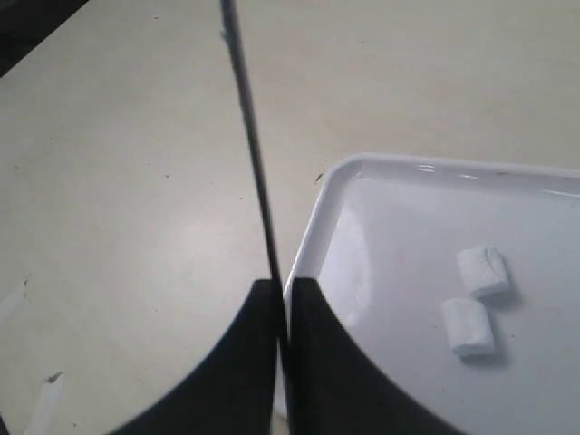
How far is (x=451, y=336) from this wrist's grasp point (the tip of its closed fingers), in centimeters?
15.4

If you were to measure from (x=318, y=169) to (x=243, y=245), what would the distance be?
0.075 m

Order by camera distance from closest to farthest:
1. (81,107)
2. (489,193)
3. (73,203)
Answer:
(489,193)
(73,203)
(81,107)

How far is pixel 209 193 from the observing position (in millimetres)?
344

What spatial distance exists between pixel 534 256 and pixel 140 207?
279 mm

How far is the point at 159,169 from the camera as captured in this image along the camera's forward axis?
1.225 ft

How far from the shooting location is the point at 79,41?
51.2 centimetres

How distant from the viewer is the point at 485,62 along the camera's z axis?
315 millimetres

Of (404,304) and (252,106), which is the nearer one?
(404,304)

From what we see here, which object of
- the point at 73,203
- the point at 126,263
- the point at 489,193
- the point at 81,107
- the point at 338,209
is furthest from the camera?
the point at 81,107

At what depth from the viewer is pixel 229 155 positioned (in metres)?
0.356

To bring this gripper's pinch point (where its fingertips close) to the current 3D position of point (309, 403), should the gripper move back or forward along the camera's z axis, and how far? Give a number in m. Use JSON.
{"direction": "back", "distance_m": 0.052}

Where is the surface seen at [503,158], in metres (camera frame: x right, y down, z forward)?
(0.132, -0.024, 0.277)

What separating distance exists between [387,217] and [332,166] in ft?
0.189

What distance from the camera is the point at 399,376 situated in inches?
9.44

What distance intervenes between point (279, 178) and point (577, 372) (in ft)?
0.678

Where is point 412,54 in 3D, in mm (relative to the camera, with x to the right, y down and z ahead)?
(94, -108, 340)

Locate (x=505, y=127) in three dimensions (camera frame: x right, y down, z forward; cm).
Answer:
(13.8, -4.4, 28.6)

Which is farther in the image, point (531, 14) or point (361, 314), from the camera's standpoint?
point (531, 14)

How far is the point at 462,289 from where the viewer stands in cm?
24.8

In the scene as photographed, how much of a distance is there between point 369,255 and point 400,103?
117 millimetres

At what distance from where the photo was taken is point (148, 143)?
1.290ft

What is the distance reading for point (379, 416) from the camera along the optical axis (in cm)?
6.3

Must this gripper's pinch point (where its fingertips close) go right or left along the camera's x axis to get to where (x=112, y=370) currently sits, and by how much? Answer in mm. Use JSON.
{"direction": "left", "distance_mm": 116}

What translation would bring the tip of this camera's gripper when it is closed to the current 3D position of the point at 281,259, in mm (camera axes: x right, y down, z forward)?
(-4, 10, 175)

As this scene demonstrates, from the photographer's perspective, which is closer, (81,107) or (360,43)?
(360,43)

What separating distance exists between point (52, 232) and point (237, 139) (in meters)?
0.177
